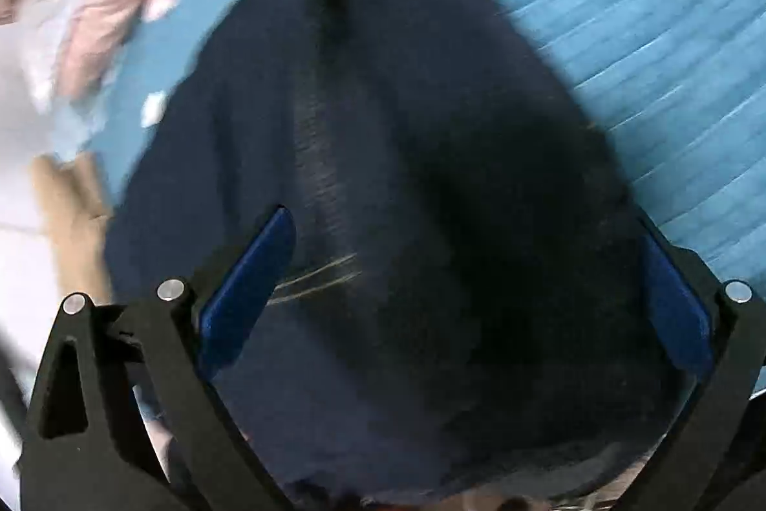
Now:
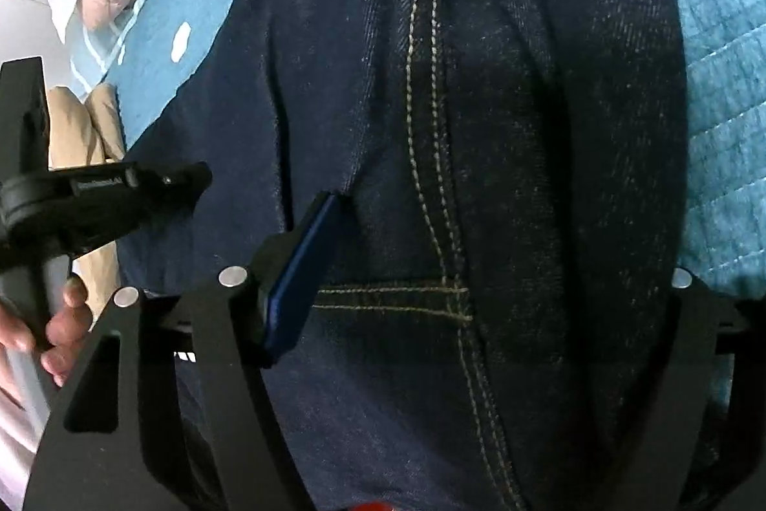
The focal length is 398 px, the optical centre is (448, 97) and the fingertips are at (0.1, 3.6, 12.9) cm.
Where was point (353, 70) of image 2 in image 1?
[270, 129]
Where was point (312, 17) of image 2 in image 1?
[243, 91]
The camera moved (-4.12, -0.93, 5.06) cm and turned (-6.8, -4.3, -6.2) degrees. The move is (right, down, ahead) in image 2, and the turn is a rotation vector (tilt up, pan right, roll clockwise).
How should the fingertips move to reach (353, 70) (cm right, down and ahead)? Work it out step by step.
In image 1: (270, 129)
Lens distortion: too large to triangulate
Depth ≈ 12.8 cm
Right of the camera = (x − centre x) × depth ÷ focal length = (353 − 448) × 12.8 ÷ 398 = -3.1 cm
Down from the camera = (y − centre y) × depth ÷ focal length = (70 − 97) × 12.8 ÷ 398 = -0.9 cm
From the fingertips = (right, down, depth) − fingertips = (-3.1, -0.9, 12.8) − (0.1, 3.6, 12.9) = (-3.2, -4.5, -0.1) cm
Would the fingertips close on that exact spot? no
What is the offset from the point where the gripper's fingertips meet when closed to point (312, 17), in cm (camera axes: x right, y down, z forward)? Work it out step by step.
In image 1: (243, 91)
Lens distortion: too large to triangulate
Depth ≈ 15.3 cm
Right of the camera ≈ -5.5 cm
Down from the camera ≈ -3.3 cm
From the fingertips = (right, down, depth) − fingertips = (-5.5, -3.3, 15.3) − (0.1, 3.6, 12.9) = (-5.6, -6.9, 2.4) cm
Would the fingertips close on that exact spot? no
